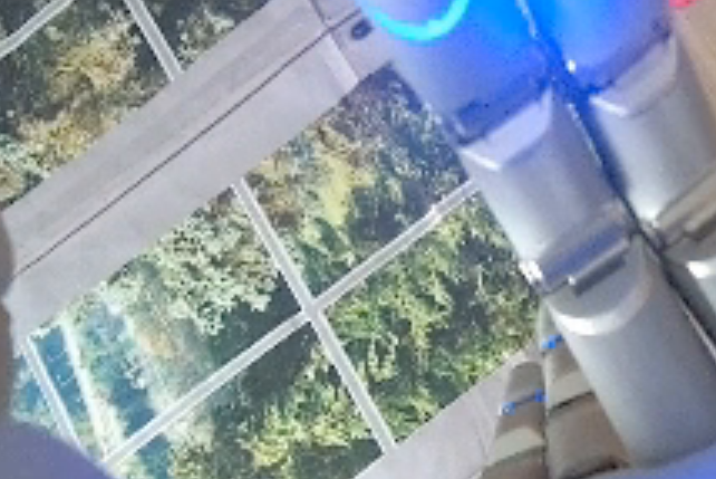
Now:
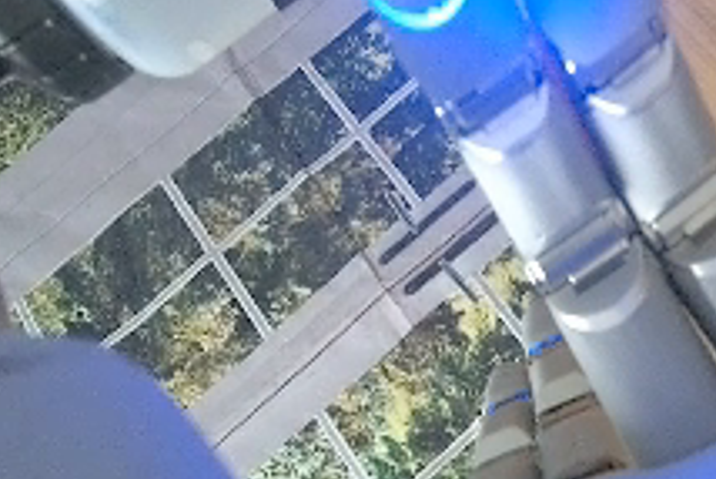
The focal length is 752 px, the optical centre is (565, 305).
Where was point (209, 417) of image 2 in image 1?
[99, 173]
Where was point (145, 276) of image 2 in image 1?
out of view
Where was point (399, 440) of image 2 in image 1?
[334, 224]
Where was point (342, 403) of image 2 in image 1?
[266, 171]
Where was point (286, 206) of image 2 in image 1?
out of view
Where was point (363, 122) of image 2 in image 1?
out of view
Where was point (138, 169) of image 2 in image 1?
out of view
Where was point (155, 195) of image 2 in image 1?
out of view
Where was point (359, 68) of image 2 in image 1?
out of view
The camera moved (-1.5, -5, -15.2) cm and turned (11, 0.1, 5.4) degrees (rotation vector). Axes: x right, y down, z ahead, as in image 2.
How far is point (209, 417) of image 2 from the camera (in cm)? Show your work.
Match in image 1: (99, 173)
Lens distortion: small, but non-square pixels can throw off triangulation
Depth by eye ≈ 74.7 cm
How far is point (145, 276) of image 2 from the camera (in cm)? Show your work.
Match in image 1: out of view, so can't triangulate
Depth by eye ≈ 80.8 cm
